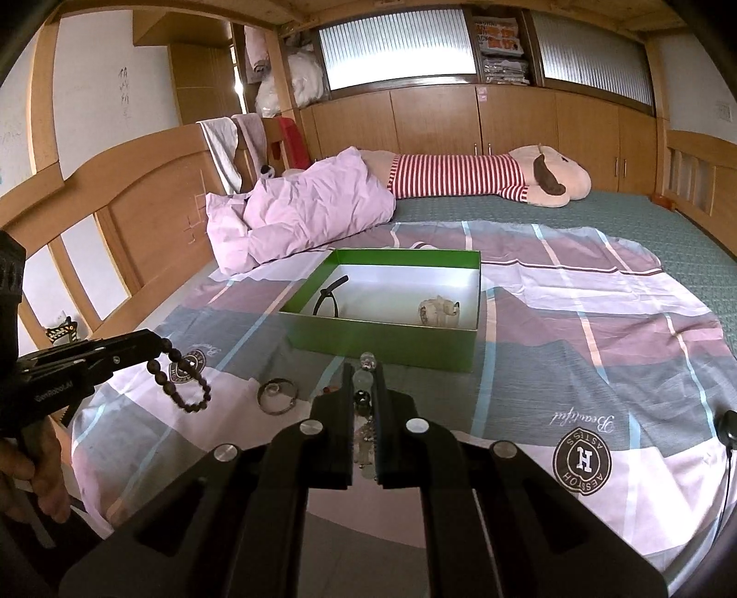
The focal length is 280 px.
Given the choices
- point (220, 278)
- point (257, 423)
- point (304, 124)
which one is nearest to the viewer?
point (257, 423)

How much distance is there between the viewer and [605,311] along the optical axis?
1.159ft

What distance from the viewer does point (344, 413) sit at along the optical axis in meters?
0.08

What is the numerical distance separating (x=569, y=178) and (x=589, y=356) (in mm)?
812

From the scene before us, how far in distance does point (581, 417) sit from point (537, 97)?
1287mm

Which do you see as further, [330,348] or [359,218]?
[359,218]

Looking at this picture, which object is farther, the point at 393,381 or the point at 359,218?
the point at 359,218

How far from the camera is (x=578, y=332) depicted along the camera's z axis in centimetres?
33.7

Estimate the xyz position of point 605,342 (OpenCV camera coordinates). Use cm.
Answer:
(36.1, 6.3, 30.5)

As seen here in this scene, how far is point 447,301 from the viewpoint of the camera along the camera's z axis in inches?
16.80

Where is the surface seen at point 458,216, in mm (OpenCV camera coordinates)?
(283, -251, 799)

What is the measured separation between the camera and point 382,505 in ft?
0.72

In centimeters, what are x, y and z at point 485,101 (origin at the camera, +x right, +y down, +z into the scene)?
(52.3, -85.6, 92.1)

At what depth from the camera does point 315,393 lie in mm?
353

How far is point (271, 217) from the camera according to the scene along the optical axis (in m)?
0.74

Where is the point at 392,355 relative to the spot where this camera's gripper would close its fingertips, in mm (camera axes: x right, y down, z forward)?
(35, 36, 234)

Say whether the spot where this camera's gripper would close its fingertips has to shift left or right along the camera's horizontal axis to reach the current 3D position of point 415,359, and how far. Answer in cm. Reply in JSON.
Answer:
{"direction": "right", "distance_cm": 6.5}

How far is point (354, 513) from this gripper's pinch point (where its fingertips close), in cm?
18.9

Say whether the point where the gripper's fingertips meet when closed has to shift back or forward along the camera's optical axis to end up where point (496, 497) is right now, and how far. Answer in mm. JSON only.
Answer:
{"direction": "back", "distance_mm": 81}

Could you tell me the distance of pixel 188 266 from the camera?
0.69m

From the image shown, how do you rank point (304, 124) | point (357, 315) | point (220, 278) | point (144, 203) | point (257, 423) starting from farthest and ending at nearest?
point (304, 124) > point (220, 278) > point (144, 203) > point (357, 315) > point (257, 423)

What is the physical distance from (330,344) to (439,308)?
163 mm

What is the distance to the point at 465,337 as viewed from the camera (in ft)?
1.00

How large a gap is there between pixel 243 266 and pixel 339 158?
46.6cm

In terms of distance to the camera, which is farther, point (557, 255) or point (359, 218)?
point (359, 218)

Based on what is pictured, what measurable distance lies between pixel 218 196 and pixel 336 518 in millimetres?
843

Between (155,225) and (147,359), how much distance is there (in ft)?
2.02
